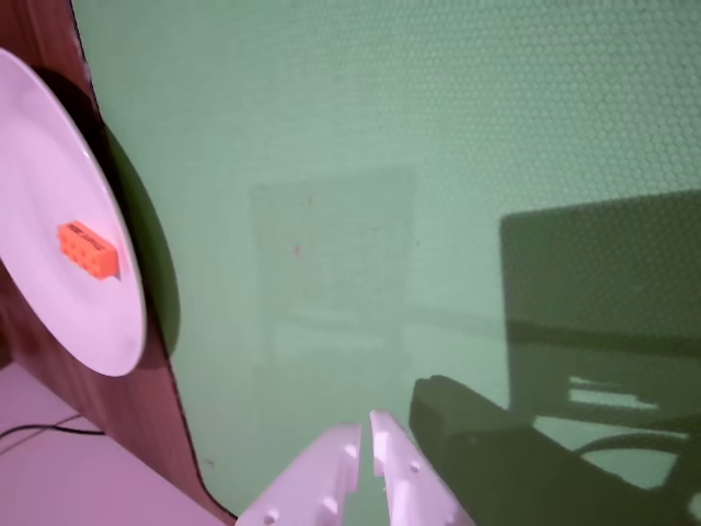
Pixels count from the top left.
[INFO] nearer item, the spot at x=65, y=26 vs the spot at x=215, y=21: The spot at x=215, y=21
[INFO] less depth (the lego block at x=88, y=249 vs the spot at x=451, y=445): The spot at x=451, y=445
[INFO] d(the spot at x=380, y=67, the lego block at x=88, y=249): 17.4 cm
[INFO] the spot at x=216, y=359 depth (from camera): 20.1 cm
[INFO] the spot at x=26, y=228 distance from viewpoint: 27.0 cm
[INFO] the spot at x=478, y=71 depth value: 8.5 cm
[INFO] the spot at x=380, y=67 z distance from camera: 9.7 cm
